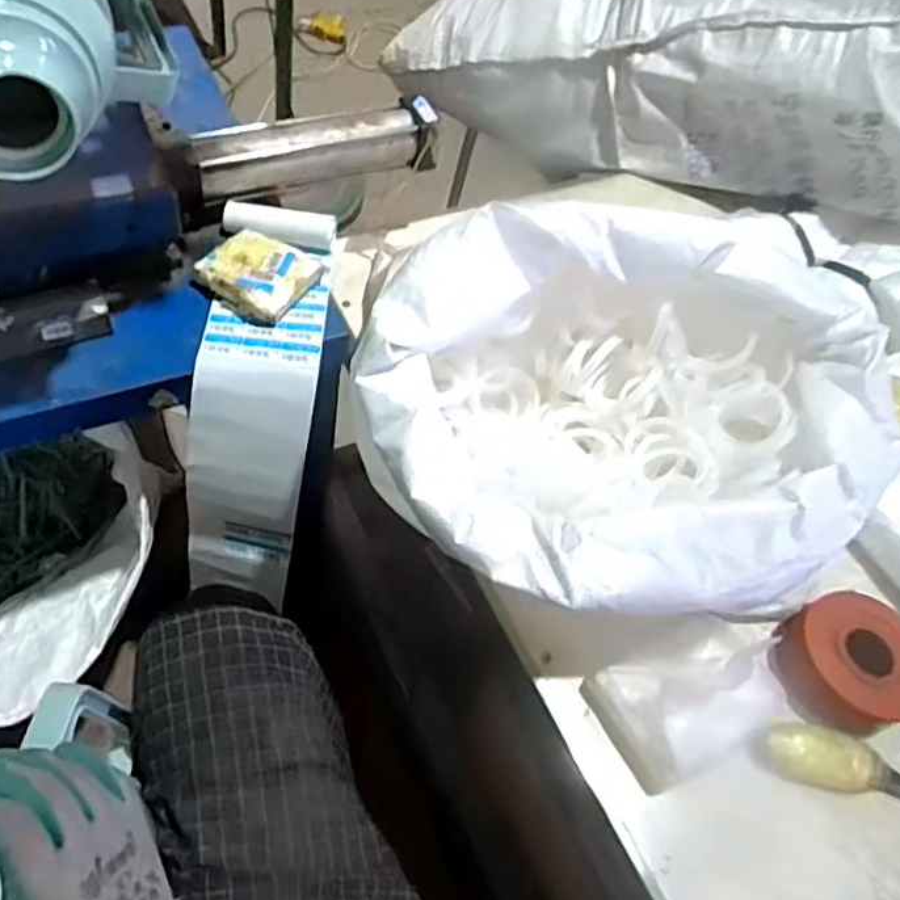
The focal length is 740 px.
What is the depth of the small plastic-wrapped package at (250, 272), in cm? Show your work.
Edges: (223, 241), (297, 303)
Physical size: about 9.3 cm
Size in pixels = sqrt((297 - 223)^2 + (303 - 241)^2) = 97 px
Depth = focal length * physical size / size in pixels = 740 * 9.3 / 97 = 70.9 cm
